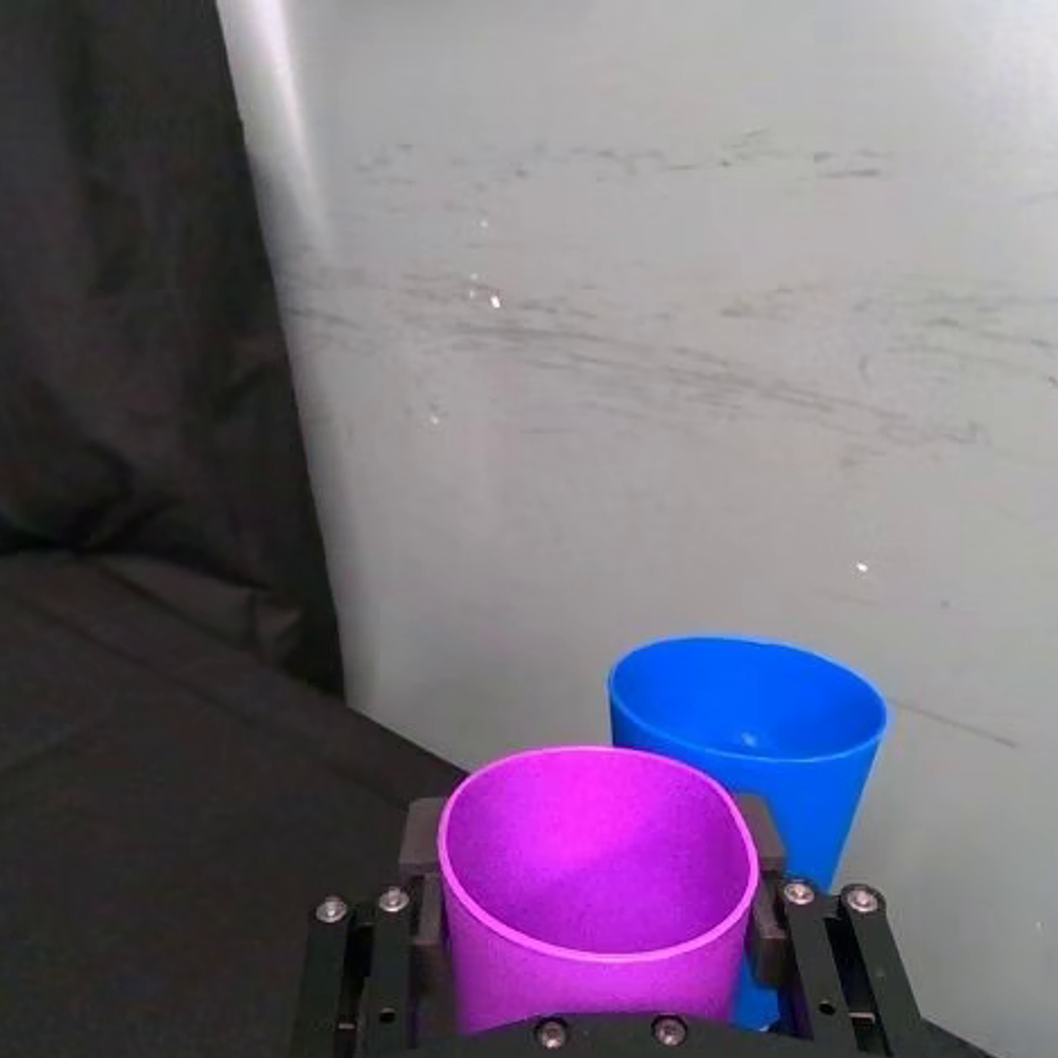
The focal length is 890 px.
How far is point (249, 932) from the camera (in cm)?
37.3
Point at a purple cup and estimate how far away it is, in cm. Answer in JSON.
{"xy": [602, 876], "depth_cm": 16.9}
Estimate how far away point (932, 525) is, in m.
0.530
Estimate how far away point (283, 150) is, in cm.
82.5
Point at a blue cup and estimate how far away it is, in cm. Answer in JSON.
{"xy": [774, 722], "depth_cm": 22.8}
